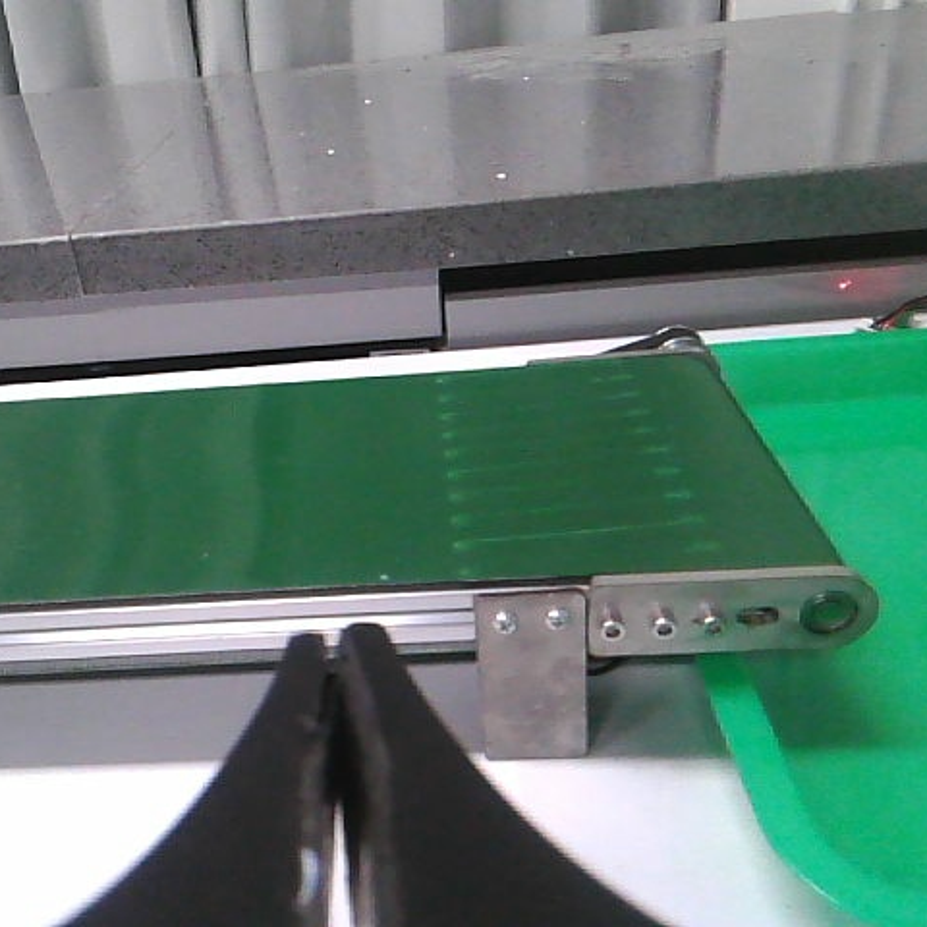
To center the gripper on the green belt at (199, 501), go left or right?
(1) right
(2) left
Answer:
2
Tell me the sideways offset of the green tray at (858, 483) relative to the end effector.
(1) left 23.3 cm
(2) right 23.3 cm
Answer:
2
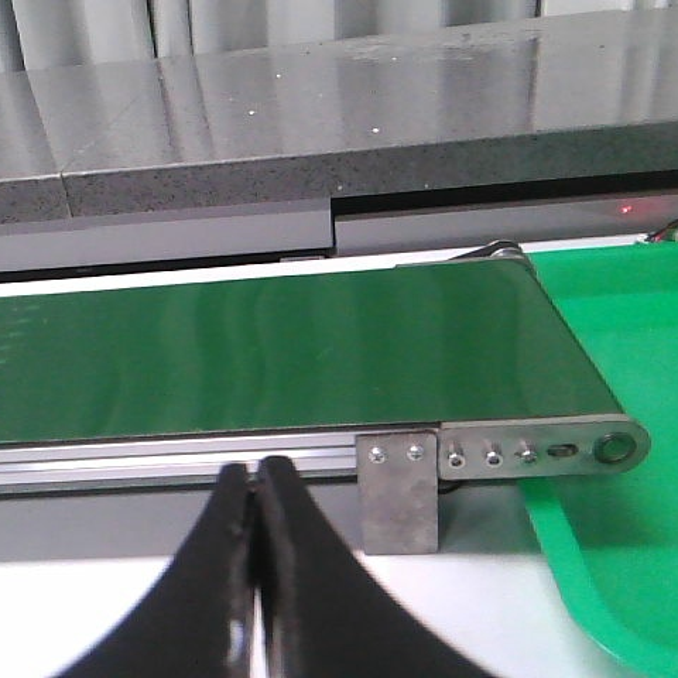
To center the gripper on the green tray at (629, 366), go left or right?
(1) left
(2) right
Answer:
2
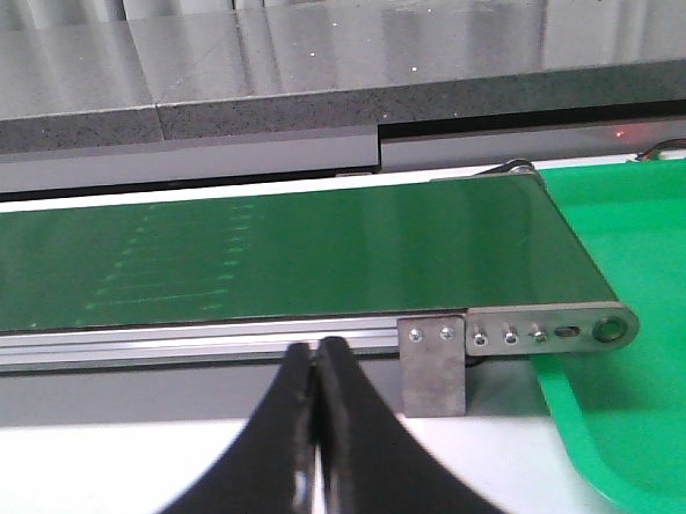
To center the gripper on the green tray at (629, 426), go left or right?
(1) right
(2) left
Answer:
1
